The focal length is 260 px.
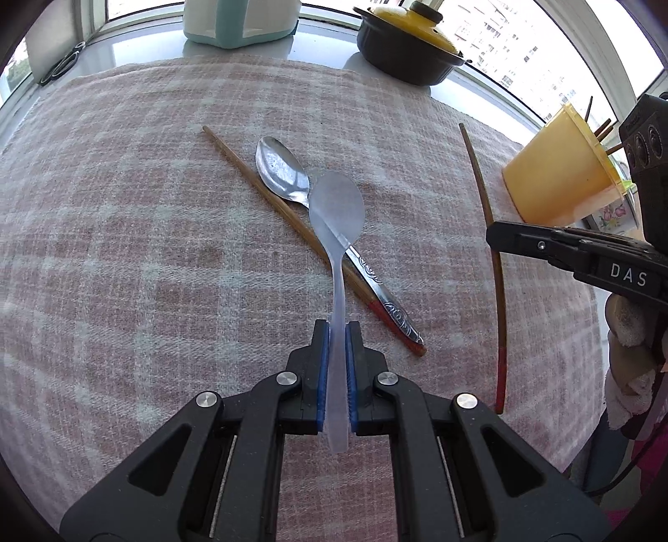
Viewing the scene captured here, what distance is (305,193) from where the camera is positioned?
161mm

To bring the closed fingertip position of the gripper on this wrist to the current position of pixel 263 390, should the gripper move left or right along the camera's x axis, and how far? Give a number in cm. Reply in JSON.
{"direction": "left", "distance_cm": 2.2}

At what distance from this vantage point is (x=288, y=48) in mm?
246

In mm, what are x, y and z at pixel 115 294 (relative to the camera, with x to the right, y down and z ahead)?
(-124, 18, 106)

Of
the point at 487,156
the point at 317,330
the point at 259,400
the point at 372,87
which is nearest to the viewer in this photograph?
the point at 259,400

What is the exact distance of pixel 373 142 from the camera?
0.206m

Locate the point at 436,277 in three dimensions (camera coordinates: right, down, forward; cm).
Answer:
(7.3, 1.0, 17.4)

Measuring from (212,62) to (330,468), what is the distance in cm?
37.1

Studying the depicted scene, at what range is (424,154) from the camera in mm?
224

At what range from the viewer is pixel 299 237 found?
153mm

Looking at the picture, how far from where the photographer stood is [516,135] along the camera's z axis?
1.256ft

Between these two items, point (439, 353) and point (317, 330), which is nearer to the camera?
point (317, 330)

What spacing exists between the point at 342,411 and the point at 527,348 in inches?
7.31

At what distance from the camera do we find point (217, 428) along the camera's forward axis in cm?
5.7

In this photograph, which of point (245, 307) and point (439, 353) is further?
point (439, 353)

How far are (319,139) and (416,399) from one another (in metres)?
0.188

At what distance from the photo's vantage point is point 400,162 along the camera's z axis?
20.6cm

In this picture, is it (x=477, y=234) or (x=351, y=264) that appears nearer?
(x=351, y=264)

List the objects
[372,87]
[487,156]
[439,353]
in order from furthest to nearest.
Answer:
1. [487,156]
2. [372,87]
3. [439,353]

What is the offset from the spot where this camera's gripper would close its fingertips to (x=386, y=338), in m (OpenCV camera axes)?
(0.031, 0.010, 0.016)

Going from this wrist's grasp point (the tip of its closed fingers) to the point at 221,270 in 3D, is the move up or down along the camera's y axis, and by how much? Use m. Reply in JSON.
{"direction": "up", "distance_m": 0.031}

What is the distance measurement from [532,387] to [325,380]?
0.222 metres

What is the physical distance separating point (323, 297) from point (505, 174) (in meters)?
0.288

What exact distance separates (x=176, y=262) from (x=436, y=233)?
18.1 cm

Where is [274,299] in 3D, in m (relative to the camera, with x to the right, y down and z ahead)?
(-0.033, 0.019, 0.136)

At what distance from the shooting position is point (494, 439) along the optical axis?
0.161ft

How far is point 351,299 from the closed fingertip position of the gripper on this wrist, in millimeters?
25
